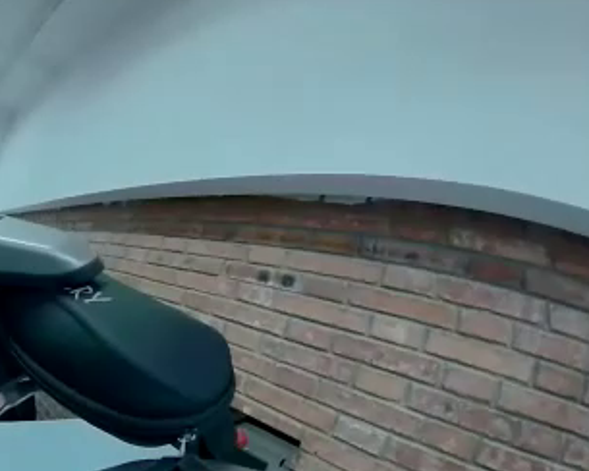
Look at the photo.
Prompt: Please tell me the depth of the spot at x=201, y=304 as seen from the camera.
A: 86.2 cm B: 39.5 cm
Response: A

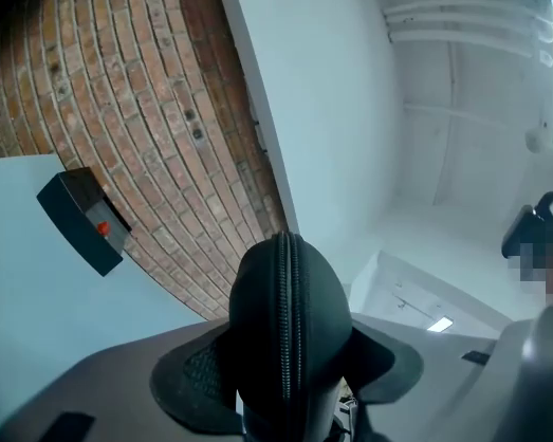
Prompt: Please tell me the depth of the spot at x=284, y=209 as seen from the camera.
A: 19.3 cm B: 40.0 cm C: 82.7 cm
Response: C

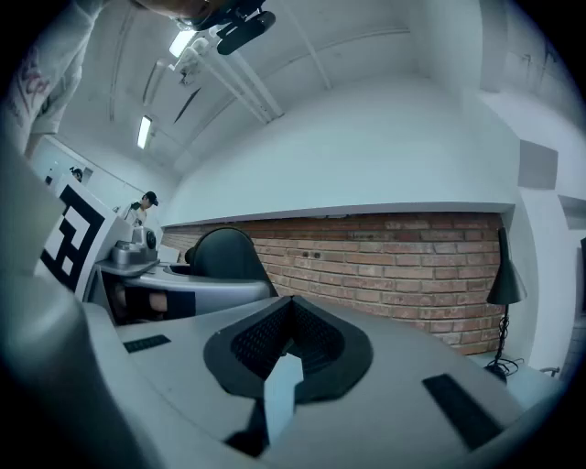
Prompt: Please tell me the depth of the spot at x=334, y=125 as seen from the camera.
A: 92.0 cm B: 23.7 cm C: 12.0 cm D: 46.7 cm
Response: A

